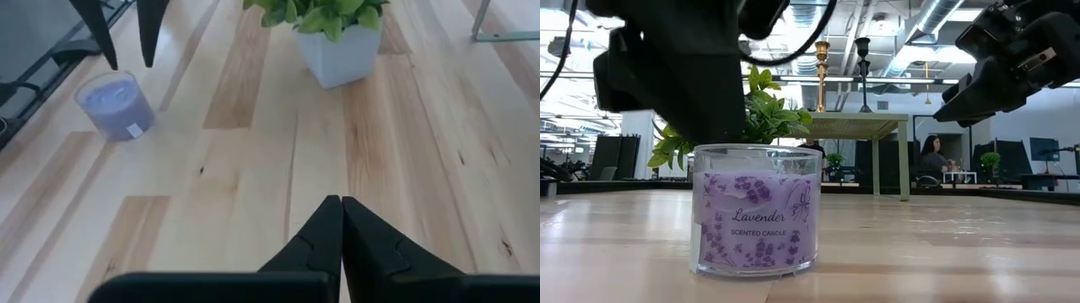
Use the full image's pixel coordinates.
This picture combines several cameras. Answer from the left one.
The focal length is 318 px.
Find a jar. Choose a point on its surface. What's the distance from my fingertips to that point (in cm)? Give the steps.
Where the fingertips would meet: pixel (341, 209), depth ≈ 10.9 cm
Jar: pixel (116, 105), depth ≈ 27.5 cm
Forward = object depth - fingertip depth = 27.5 - 10.9 = 16.6 cm
Right of the fingertips ≈ -18.1 cm
Down from the fingertips ≈ -6.3 cm
Straight-line distance = √(forward² + right² + down²) = √(16.6² + (-18.1)² + (-6.3)²) = 25.4 cm
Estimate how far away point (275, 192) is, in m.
0.248
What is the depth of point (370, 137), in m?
0.282
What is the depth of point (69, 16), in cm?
47.0
